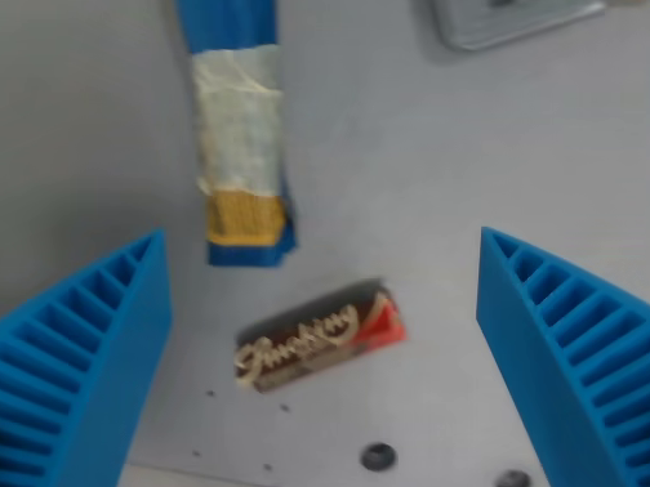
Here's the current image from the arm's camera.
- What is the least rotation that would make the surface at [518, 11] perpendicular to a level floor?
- 80 degrees
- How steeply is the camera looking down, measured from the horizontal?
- 66 degrees
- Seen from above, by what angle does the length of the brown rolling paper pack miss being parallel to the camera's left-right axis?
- 23 degrees
